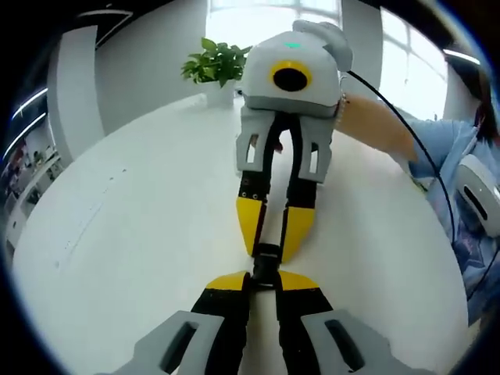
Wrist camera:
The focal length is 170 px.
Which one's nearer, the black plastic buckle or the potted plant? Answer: black plastic buckle
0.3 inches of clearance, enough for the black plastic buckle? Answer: No
